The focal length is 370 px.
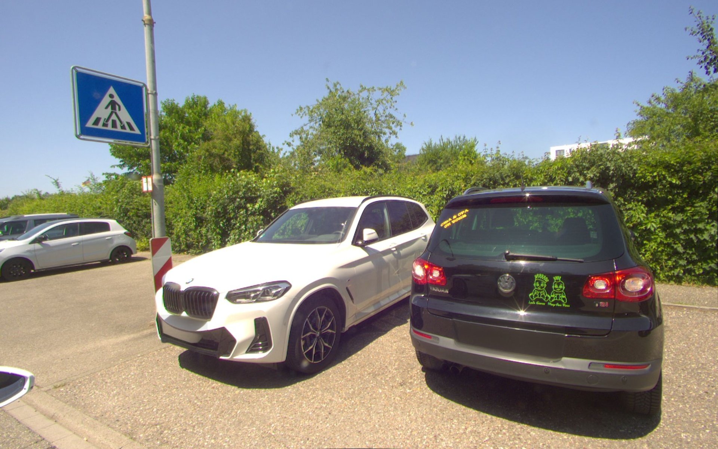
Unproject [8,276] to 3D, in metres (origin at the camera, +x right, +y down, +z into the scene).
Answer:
(-9.58, 1.19, 10.01)

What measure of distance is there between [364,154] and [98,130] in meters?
12.6

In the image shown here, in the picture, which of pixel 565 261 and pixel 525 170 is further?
pixel 525 170

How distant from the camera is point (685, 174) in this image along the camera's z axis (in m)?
6.15

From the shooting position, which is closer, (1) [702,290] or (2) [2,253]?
(1) [702,290]

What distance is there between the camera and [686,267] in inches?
245

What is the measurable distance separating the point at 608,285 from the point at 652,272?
0.91ft

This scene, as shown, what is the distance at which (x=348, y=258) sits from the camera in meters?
3.98

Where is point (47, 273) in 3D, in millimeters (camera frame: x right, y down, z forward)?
(-8855, 1151, 10432)

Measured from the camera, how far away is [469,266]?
2.55 m

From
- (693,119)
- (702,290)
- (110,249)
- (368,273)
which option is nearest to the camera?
(368,273)

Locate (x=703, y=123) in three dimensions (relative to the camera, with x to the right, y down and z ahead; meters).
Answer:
(7.27, -2.19, 7.76)

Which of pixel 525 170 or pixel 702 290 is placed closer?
pixel 702 290

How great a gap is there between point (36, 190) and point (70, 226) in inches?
714

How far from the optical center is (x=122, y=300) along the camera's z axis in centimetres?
684

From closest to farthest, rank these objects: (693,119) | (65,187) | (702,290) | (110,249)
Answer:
(702,290) → (693,119) → (110,249) → (65,187)

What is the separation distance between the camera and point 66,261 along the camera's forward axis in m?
10.5

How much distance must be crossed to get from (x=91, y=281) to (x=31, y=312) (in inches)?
107

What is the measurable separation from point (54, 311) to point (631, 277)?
799 centimetres

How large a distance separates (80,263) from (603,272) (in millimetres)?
12994

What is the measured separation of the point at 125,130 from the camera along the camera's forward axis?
4.70m

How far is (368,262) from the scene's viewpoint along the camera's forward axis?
429 cm

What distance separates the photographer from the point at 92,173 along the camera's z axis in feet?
62.6
